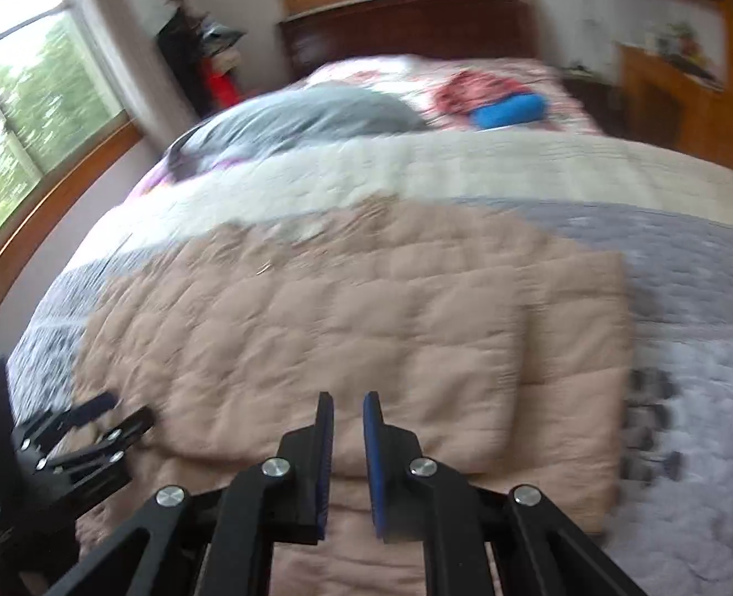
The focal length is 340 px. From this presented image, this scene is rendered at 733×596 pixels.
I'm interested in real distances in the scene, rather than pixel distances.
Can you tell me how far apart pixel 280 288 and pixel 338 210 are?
141 mm

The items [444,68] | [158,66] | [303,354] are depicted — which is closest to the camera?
[303,354]

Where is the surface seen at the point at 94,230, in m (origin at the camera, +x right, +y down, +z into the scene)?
(-0.665, -0.181, 0.626)

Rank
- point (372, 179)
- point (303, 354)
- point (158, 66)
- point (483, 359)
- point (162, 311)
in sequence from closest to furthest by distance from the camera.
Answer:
point (483, 359) → point (303, 354) → point (162, 311) → point (372, 179) → point (158, 66)

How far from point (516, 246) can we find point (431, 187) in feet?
0.477

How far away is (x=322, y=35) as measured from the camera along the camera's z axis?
1.856m

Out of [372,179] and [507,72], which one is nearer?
[372,179]

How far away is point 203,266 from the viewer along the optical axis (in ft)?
1.072

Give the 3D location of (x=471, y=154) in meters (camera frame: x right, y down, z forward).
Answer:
(0.135, -0.184, 0.393)

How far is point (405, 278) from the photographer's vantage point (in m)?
0.258

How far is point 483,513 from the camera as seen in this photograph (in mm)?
64

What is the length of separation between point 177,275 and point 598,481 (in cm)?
40.5

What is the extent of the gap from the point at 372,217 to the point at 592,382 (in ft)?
0.744

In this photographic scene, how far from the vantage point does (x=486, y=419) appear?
0.496 ft

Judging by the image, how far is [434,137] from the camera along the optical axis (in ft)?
1.456

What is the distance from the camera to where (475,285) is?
0.211m

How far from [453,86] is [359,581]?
4.993ft

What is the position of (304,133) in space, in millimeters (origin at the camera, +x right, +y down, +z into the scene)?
(-140, -388, 721)

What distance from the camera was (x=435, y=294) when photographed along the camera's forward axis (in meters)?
0.210

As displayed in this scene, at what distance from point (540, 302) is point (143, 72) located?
2061 millimetres

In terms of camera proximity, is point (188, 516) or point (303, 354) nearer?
point (188, 516)

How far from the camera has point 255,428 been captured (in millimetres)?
183

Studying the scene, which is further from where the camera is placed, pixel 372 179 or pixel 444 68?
pixel 444 68
